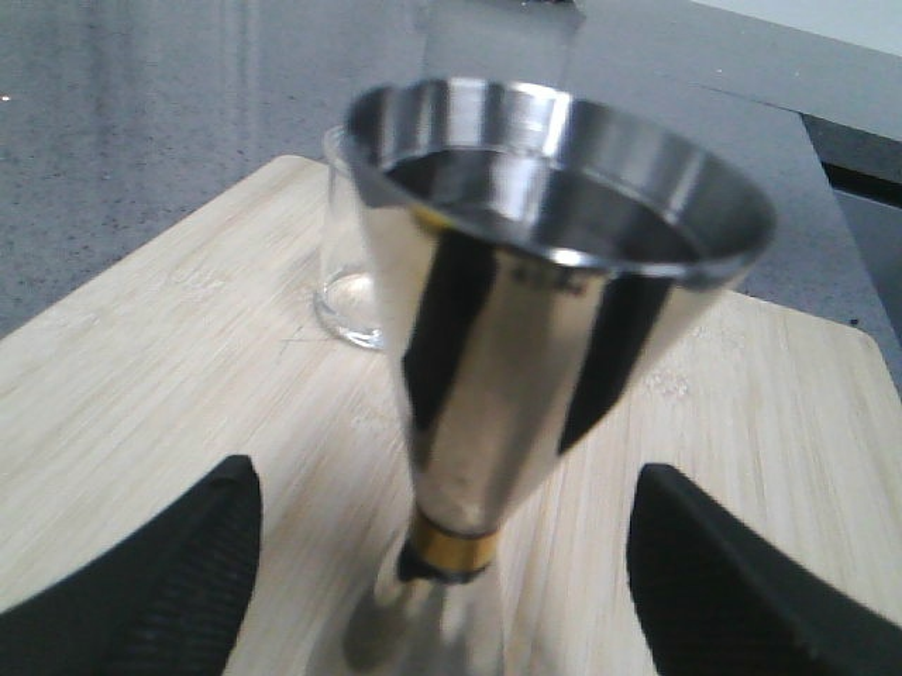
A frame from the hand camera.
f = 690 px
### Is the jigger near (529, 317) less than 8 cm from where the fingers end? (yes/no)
yes

